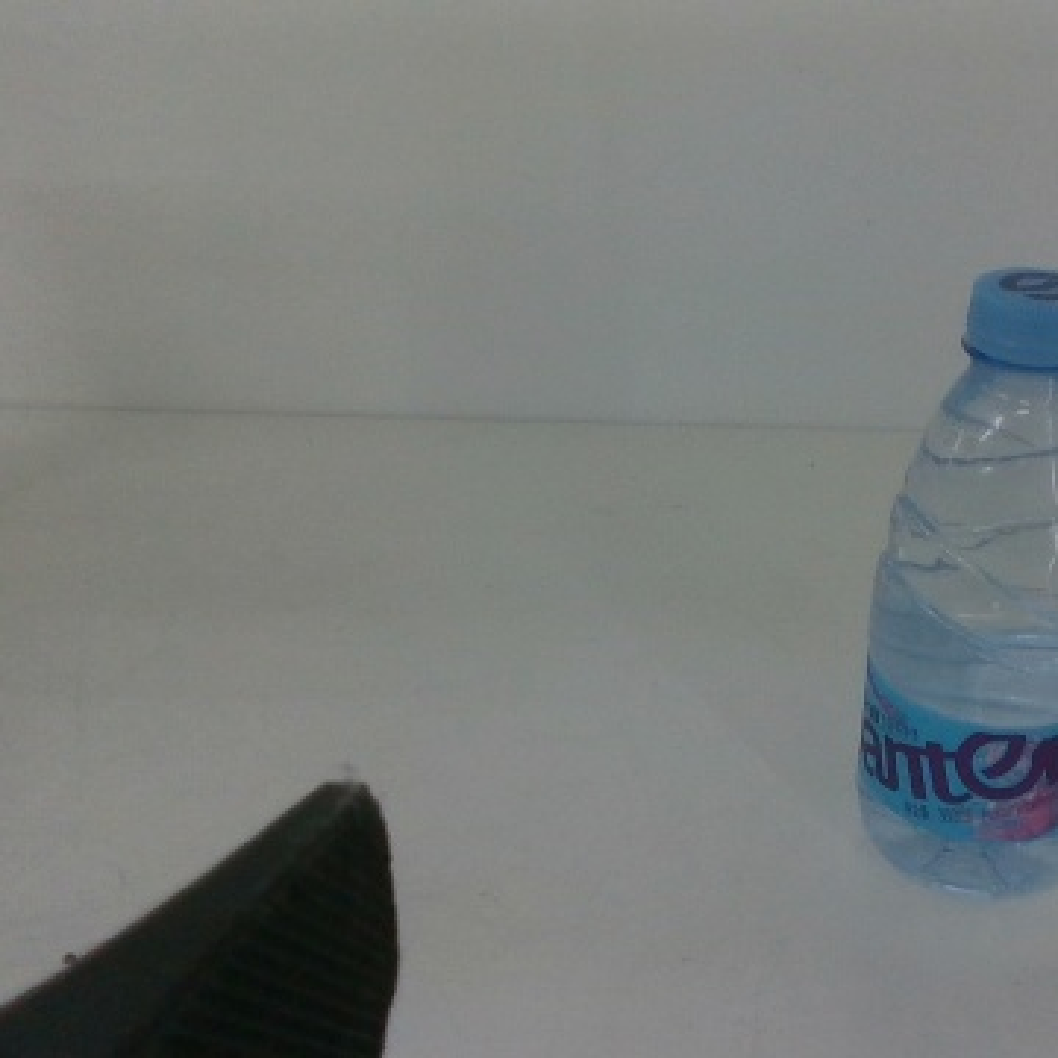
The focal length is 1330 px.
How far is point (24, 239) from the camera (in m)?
0.62
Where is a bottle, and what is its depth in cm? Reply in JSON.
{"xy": [1000, 577], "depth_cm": 32.5}
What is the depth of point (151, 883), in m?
0.36
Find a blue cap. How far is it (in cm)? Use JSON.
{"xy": [1038, 310], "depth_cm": 30.2}
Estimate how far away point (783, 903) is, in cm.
37.0
